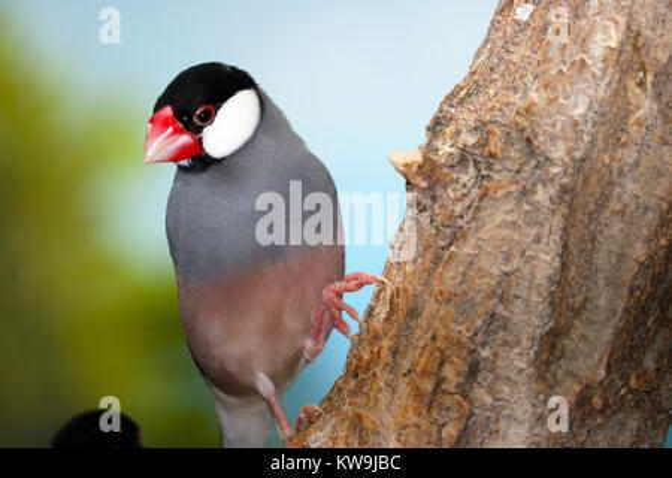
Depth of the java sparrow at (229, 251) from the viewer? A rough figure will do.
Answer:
27cm
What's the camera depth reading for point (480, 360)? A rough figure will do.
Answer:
24cm
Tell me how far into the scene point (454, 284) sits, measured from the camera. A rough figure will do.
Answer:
24cm
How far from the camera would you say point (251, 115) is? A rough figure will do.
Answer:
28cm
